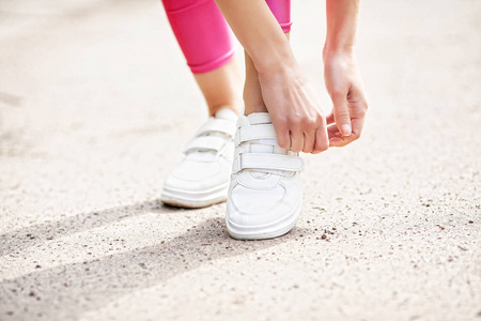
1. I'm curious how wide the velcro strap on shoe @ (267,162) is. Roughly is fine.
2 centimeters
2. Does the white sneaker @ (262,182) fit in 20 centimeters of space side to side?
Yes
3. What distance separates the shoe sole @ (264,230) from the camera? Roughly is fine.
105 centimeters
